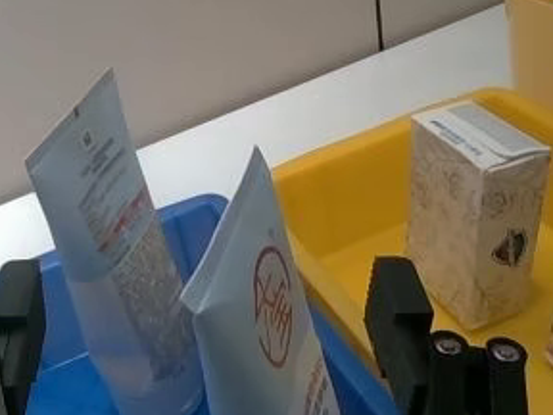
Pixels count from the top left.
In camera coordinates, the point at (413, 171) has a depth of 0.408 meters.
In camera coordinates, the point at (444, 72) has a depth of 0.661 meters.
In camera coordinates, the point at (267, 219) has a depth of 0.232 meters.
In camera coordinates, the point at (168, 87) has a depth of 0.608 meters.
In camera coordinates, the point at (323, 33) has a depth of 0.671 meters.
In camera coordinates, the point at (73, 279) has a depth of 0.314 meters.
